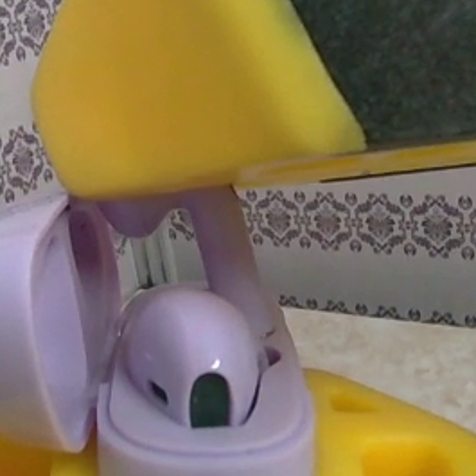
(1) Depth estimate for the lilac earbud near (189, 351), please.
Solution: About 6.6 centimetres.
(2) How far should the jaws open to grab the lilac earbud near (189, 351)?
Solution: About 1.4 centimetres.
